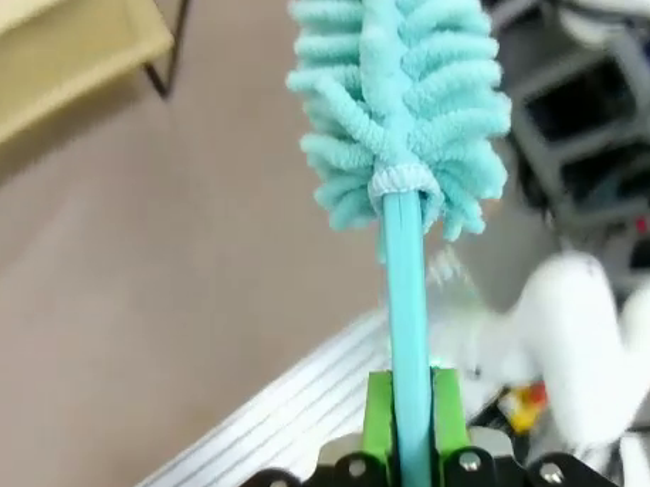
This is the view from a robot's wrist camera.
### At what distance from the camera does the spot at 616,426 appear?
574 millimeters

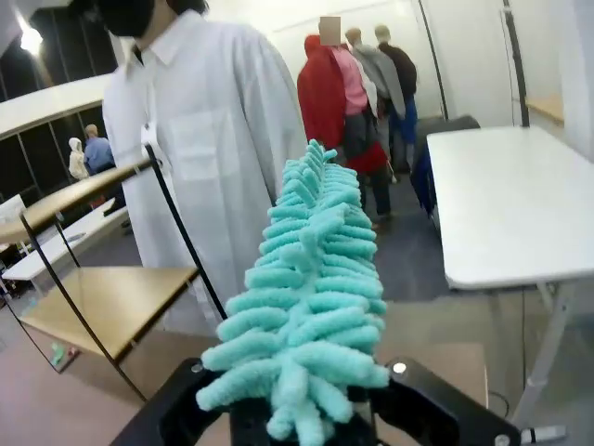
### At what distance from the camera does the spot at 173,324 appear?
816 millimeters

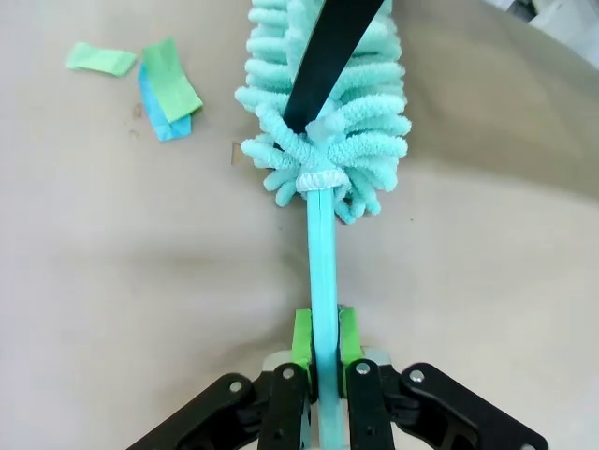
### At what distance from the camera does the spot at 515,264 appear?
191 millimeters

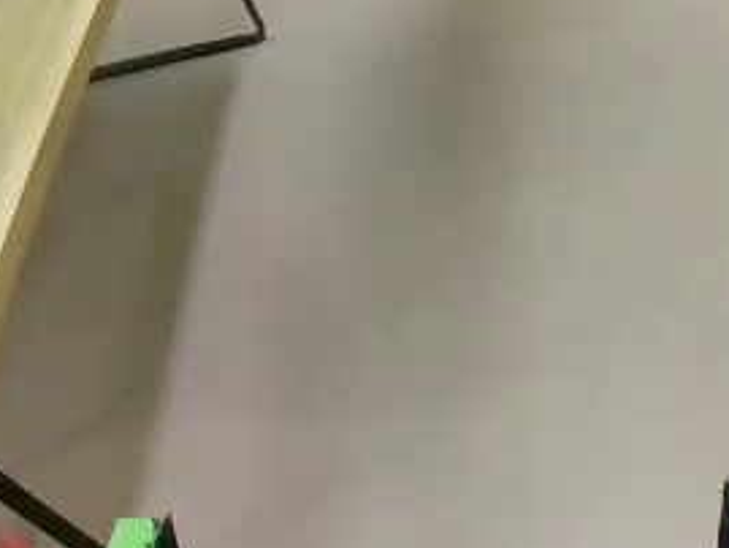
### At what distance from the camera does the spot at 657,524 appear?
402 millimeters

